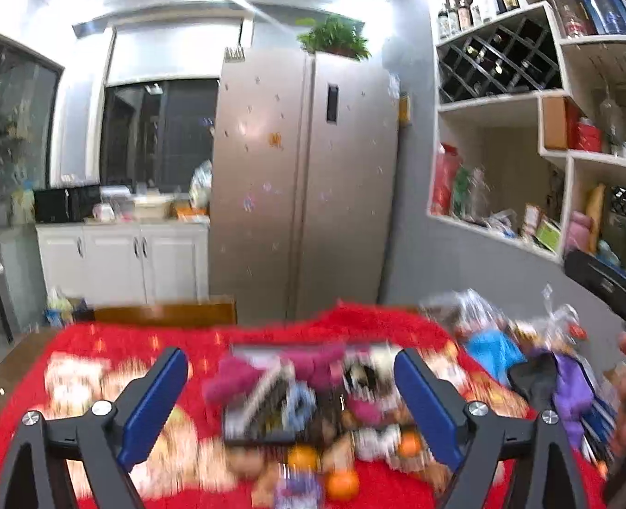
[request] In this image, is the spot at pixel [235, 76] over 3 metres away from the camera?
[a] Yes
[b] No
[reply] [b]
